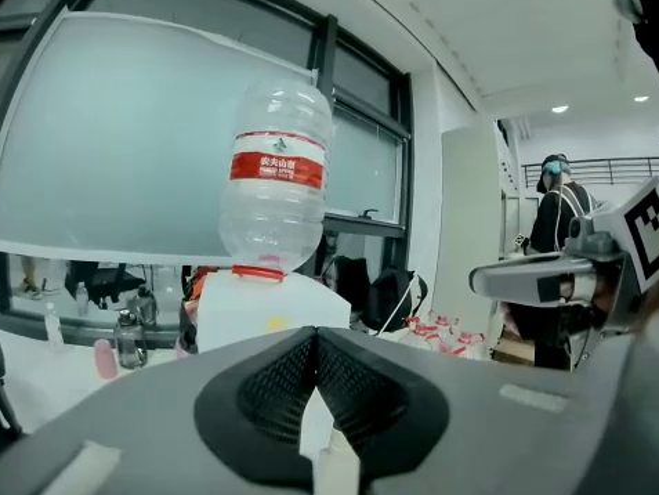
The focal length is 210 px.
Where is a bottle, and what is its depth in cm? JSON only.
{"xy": [272, 177], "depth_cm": 37.8}
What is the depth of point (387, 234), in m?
1.453
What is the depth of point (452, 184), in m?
1.273
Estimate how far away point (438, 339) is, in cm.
84.1
